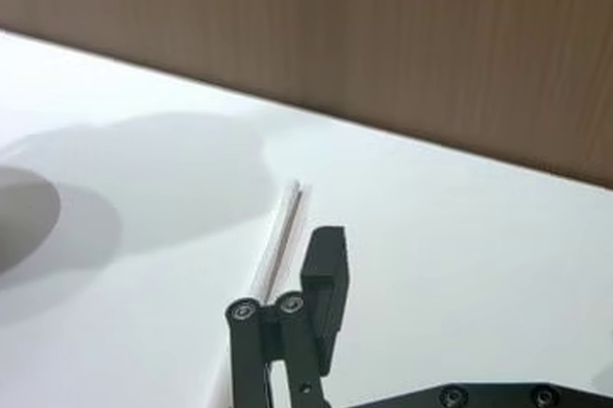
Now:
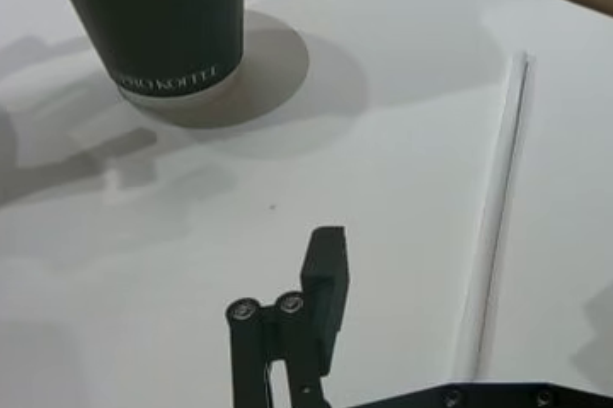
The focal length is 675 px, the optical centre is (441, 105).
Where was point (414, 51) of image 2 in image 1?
[182, 191]
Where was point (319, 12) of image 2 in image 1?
[82, 161]
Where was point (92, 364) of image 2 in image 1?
out of view
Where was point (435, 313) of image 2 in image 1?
out of view
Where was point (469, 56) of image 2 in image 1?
[240, 191]
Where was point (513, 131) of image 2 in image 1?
[275, 264]
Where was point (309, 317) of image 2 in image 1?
on the gripper
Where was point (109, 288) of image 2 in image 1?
out of view
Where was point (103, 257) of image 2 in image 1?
out of view
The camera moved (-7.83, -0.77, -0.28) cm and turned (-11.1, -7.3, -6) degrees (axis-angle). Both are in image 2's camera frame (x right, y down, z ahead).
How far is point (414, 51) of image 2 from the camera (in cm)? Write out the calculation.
Match in image 1: (182, 191)
Lens distortion: small
Corrected for the turn = (182, 191) rotated by (11.1, 7.3, 6) degrees = (277, 37)
Disparity in x = 277 - 414 = -137 px
Pixels from centre = 277 - 441 = -164 px
Depth = (focal length × move right - pixels from centre × move ahead) / disparity = (675 × (-7.83) - (-164) × (-0.28)) / (-137) = (-5285.25 - 45.92) / (-137) = -5331.17 / (-137) = 38.9 cm
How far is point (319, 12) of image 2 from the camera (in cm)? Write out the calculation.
Match in image 1: (82, 161)
Lens distortion: small
Corrected for the turn = (82, 161) rotated by (11.1, 7.3, 6) degrees = (187, -1)
Disparity in x = 187 - 319 = -132 px
Pixels from centre = 187 - 441 = -254 px
Depth = (focal length × move right - pixels from centre × move ahead) / disparity = (675 × (-7.83) - (-254) × (-0.28)) / (-132) = (-5285.25 - 71.12) / (-132) = -5356.37 / (-132) = 40.6 cm
